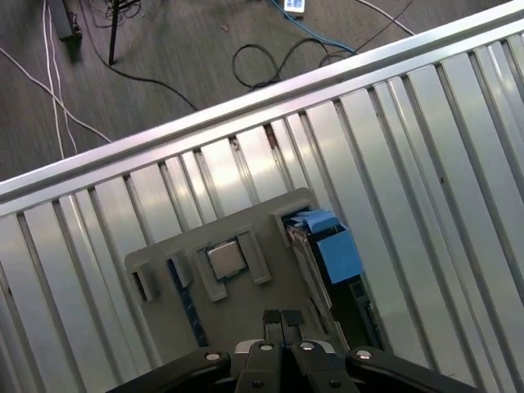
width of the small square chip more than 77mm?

No

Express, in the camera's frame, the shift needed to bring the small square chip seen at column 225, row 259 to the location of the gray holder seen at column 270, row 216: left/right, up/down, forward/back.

45mm right; 42mm up; 10mm forward

